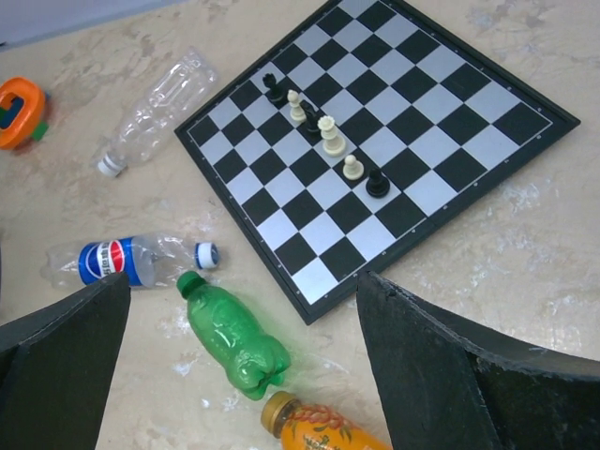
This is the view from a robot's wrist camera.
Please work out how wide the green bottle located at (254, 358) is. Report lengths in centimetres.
5.8 cm
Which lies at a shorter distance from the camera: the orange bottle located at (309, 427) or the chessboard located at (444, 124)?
the orange bottle
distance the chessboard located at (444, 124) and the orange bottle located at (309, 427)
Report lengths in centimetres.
32.1 cm
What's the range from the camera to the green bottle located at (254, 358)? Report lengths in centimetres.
37.2 cm
